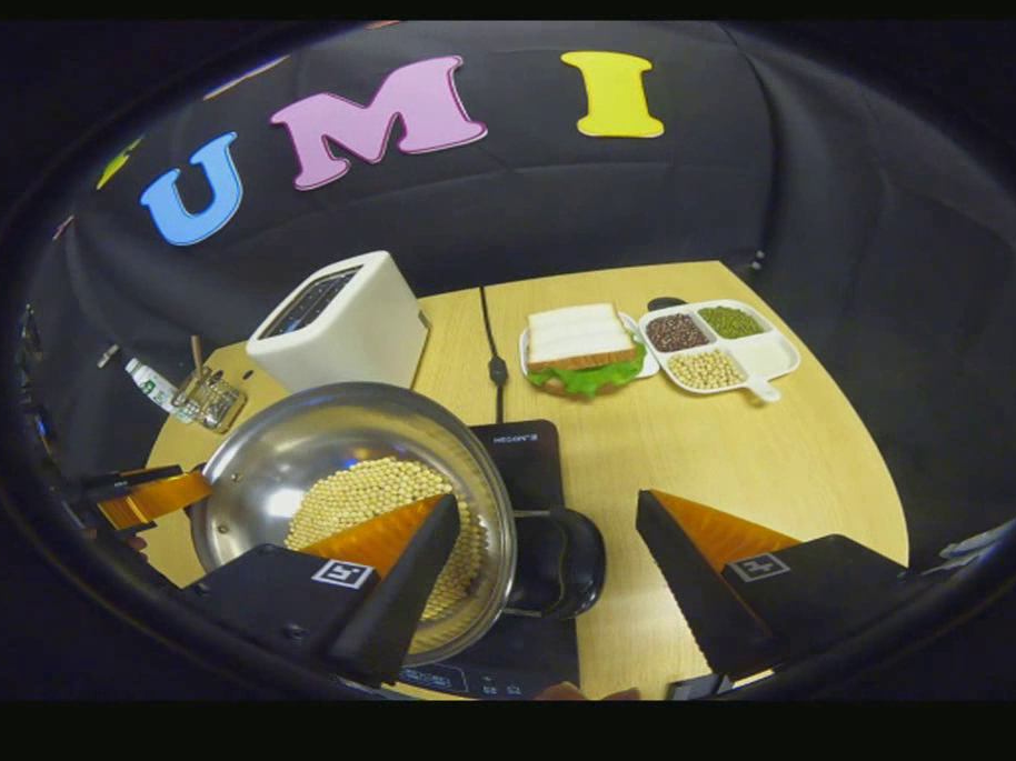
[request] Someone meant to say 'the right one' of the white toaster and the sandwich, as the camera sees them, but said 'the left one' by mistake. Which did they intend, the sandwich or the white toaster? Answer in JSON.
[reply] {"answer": "the sandwich"}
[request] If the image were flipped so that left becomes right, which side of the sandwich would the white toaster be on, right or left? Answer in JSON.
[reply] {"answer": "right"}
